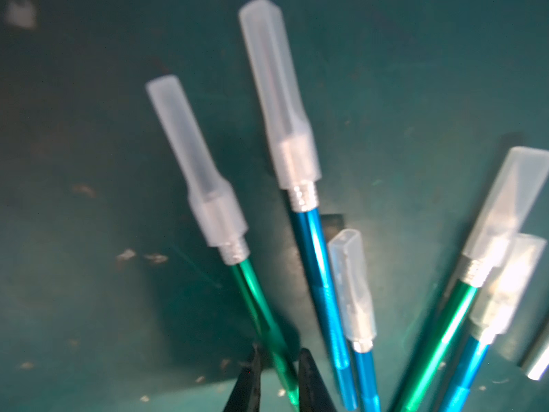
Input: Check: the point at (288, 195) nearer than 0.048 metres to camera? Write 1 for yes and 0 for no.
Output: 0
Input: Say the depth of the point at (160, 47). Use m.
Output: about 0.062 metres
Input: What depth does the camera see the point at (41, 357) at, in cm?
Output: about 7.9 centimetres
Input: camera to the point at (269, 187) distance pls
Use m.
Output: about 0.074 metres
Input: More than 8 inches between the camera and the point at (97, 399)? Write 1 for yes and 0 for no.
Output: 0
